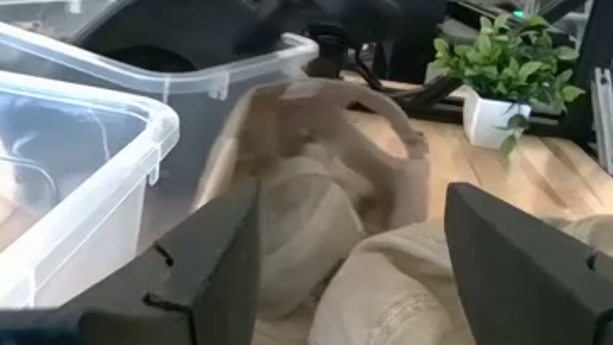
The gap from the gripper tips to the dark hat at x=181, y=12 is around 350 millimetres.
